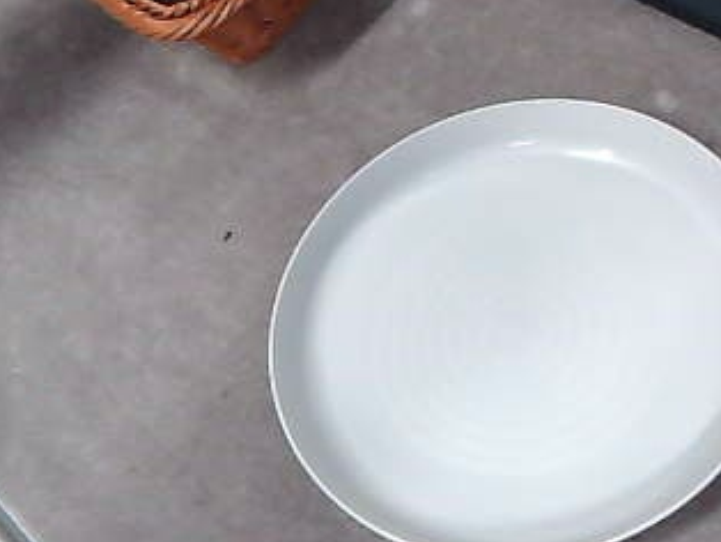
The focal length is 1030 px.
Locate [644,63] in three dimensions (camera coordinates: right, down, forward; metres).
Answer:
(0.114, -0.083, 0.436)

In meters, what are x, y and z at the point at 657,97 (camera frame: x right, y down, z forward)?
(0.117, -0.068, 0.426)

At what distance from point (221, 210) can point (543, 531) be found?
20.9 cm

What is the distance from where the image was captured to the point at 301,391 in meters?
0.401

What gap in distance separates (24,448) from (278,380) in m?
0.129

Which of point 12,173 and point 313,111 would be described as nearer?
point 313,111

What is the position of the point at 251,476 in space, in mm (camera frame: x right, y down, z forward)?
(-43, 81, 403)

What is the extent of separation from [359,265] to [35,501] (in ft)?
0.560

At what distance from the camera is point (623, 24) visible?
44.8 cm

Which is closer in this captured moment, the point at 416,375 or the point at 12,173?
the point at 416,375

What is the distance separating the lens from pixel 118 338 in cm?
45.6

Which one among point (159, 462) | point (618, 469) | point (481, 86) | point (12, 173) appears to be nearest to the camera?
point (618, 469)

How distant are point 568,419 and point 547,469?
0.020 m

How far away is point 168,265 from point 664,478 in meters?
0.234

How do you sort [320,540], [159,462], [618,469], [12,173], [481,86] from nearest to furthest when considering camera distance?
[618,469] → [320,540] → [159,462] → [481,86] → [12,173]

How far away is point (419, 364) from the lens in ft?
1.310

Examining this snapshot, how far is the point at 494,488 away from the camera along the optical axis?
0.367 m

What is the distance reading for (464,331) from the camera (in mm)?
400

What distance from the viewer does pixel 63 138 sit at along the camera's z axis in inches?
20.74

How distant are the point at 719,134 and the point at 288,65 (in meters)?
0.198

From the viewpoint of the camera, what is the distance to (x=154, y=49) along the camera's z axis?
0.535 metres

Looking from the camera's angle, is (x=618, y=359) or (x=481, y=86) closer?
(x=618, y=359)

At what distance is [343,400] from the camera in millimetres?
401
